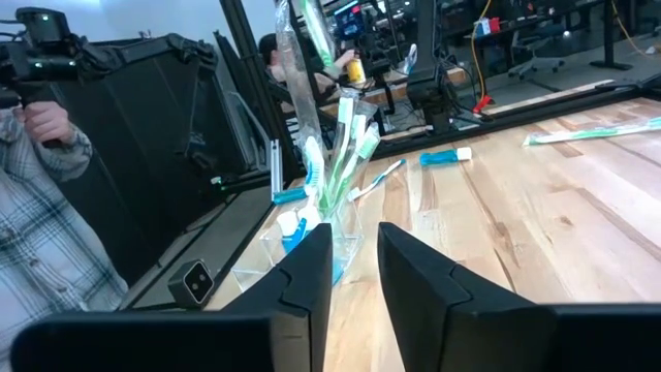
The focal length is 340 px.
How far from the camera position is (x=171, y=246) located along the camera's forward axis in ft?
9.639

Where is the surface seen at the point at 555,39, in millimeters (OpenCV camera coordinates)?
(2893, -1877, 4295)

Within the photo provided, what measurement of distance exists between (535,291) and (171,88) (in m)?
3.728

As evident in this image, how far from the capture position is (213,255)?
99.95 inches

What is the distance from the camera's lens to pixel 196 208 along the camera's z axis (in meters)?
3.360

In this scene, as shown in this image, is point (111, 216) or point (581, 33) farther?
point (581, 33)

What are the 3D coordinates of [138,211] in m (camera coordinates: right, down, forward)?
(-1.517, 0.199, 2.680)

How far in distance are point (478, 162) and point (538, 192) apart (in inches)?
6.03

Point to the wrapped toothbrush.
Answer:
[296, 72]

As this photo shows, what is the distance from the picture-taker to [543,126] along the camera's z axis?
64.8cm

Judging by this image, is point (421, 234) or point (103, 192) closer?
point (421, 234)

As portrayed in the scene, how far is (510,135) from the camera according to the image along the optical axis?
0.662 m

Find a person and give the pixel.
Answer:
(41, 207)

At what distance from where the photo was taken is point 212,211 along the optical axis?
3.529 meters

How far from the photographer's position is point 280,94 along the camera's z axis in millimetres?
767

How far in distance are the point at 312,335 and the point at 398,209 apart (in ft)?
1.582

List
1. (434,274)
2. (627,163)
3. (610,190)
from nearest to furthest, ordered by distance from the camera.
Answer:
(434,274), (610,190), (627,163)

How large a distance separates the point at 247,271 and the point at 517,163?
45.3 centimetres

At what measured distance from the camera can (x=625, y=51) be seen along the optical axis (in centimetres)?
400.2
